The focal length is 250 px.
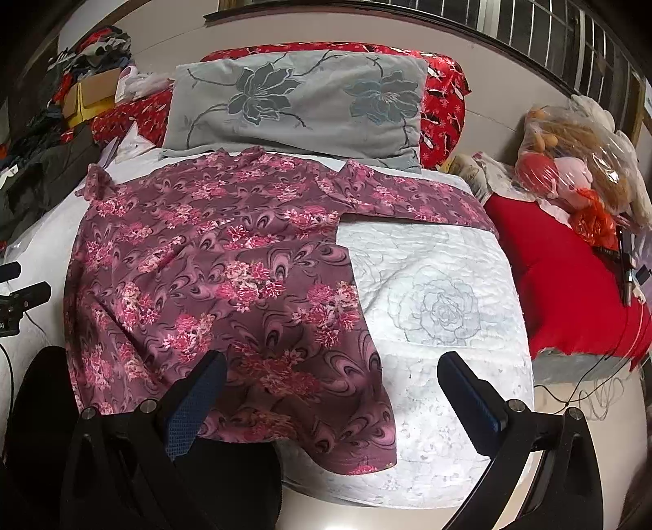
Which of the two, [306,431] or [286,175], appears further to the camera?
[286,175]

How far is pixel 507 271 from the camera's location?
31.7 cm

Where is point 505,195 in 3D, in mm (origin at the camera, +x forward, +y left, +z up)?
(513, -454, 214)

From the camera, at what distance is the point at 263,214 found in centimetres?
27.4

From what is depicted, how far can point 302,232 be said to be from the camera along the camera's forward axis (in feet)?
0.923

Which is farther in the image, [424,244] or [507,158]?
[507,158]

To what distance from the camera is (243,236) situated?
27.6 centimetres

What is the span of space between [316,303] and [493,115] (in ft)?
3.066

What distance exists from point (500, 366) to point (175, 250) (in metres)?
0.384

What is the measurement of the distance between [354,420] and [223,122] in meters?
0.588

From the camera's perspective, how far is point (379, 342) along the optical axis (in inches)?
8.66

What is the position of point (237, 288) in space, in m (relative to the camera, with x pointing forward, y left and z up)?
(0.241, 0.094, -0.010)

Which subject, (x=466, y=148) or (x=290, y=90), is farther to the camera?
(x=466, y=148)

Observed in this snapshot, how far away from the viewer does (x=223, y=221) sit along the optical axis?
0.289 meters

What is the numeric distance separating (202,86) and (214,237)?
45.9 cm

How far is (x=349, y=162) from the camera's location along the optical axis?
1.294ft

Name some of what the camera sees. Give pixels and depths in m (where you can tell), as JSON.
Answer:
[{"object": "bed", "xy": [440, 310], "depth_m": 0.246}, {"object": "red cushion", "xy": [570, 281]}]

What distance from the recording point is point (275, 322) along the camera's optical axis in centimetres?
22.6
